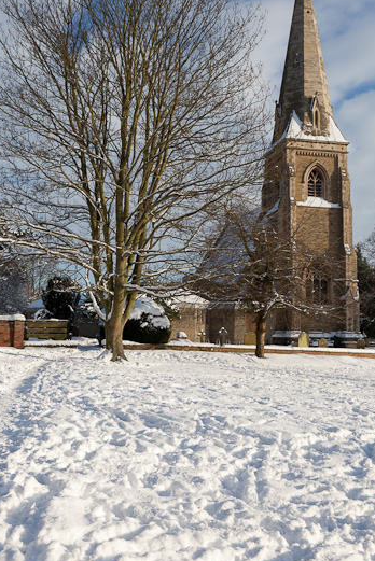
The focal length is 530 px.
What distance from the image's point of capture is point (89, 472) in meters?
4.13

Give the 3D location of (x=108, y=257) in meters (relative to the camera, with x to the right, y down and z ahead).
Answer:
(-2.11, -0.60, 14.23)

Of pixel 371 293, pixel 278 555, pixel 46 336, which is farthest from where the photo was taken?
pixel 371 293

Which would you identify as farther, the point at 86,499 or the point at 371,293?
the point at 371,293

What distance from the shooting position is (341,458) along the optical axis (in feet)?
14.9

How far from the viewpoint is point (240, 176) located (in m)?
13.9

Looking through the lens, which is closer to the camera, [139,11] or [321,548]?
[321,548]

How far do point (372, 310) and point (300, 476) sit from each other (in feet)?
129

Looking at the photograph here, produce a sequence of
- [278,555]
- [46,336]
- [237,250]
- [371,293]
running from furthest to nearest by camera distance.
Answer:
[371,293] → [46,336] → [237,250] → [278,555]

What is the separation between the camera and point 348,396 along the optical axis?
8534 millimetres

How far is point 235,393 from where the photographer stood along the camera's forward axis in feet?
28.0

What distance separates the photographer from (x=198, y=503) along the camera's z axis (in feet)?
11.7

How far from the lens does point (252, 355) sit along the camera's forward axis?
64.6 feet

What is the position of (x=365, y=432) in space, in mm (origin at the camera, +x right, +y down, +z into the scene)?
(1833, 1563, 5439)

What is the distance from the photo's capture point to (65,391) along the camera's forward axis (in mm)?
8284

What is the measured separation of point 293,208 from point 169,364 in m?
26.4

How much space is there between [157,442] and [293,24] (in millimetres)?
44701

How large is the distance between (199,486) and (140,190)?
1107 centimetres

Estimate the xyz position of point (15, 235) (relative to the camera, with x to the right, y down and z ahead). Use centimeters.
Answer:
(-445, -117, 1385)

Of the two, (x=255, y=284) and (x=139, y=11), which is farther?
(x=255, y=284)

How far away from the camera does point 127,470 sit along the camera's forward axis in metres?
4.19

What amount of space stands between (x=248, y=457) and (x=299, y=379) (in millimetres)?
7383

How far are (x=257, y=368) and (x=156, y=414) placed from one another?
8638 mm
